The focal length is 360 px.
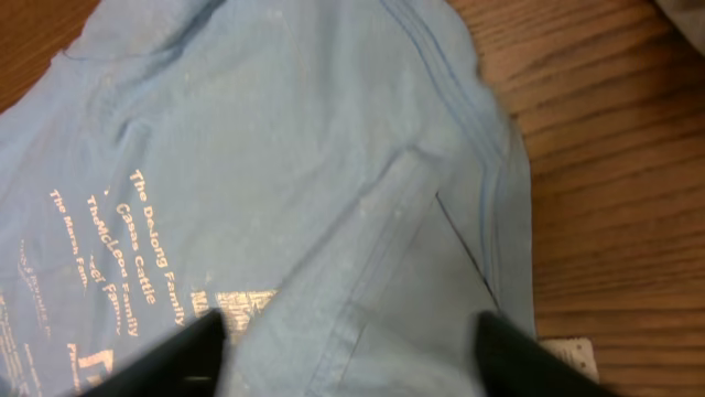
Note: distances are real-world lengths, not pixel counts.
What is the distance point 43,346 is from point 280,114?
0.308 meters

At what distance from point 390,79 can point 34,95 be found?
11.22 inches

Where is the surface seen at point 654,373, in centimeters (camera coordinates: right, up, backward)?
(13.9, -8.0, -16.1)

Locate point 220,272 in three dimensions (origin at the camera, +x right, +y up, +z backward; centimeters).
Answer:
(-8.5, -5.0, -23.7)

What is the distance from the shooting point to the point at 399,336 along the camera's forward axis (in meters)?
0.200

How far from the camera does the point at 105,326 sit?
0.281 metres

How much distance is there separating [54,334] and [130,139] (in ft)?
0.639

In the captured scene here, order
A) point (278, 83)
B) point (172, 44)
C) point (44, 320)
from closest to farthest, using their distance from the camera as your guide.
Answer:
point (278, 83)
point (172, 44)
point (44, 320)

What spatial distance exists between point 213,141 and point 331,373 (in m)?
0.162

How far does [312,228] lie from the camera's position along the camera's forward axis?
210mm

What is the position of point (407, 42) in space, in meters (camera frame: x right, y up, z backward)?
(0.029, 0.078, -0.181)

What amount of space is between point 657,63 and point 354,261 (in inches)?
6.54

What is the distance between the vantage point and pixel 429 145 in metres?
0.183

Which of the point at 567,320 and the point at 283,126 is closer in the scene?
the point at 567,320

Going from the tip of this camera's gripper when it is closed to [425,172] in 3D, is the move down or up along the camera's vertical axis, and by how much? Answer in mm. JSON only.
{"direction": "up", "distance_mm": 47}

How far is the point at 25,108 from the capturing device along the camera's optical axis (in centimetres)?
28.3

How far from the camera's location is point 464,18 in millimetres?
171

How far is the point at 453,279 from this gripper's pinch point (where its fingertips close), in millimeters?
107

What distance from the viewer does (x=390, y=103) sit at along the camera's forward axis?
0.187 meters

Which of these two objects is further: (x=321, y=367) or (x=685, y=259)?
(x=321, y=367)

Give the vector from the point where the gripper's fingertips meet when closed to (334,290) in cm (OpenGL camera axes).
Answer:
(-0.9, -2.0, -11.6)

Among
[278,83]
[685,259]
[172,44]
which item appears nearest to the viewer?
[685,259]

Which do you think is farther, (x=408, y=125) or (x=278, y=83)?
(x=278, y=83)

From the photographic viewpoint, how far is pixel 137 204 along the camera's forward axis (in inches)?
10.05

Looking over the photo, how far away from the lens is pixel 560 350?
17.3 centimetres

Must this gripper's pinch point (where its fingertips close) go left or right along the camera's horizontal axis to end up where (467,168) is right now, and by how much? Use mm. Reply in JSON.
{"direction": "right", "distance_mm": 59}

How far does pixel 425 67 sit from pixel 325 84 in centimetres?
5.5
